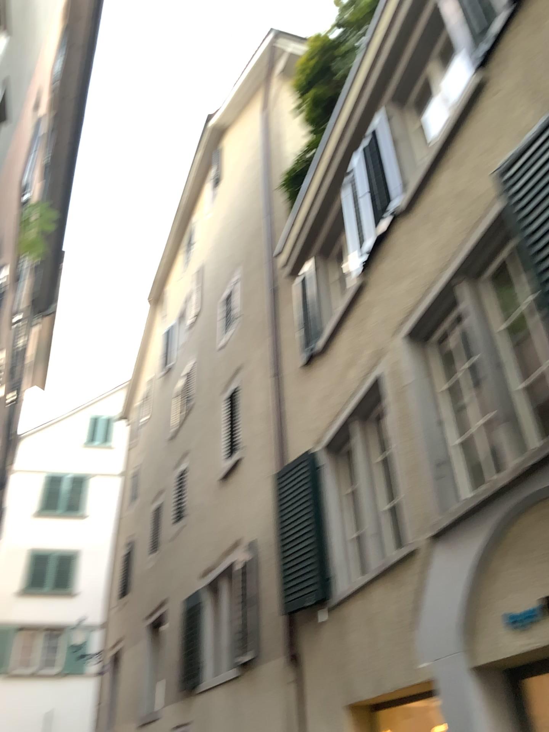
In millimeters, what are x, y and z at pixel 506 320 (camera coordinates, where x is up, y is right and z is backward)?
(291, 1530, -4070)

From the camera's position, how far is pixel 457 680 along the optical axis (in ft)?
12.7

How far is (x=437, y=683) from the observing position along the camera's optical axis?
410 centimetres

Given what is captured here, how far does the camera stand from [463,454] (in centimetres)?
437

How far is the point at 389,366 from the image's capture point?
4996 mm

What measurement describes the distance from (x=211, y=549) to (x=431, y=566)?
1.53 m

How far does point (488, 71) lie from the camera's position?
4426mm

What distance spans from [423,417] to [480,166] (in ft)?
6.13

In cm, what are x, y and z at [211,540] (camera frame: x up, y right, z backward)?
(-120, -44, -417)

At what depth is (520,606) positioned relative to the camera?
3369 millimetres

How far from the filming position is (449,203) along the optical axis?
4703 mm

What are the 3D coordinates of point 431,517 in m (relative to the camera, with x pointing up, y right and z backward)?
(-1.11, 1.13, -4.45)

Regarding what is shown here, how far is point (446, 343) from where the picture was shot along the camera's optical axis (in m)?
4.71

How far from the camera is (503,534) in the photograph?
142 inches
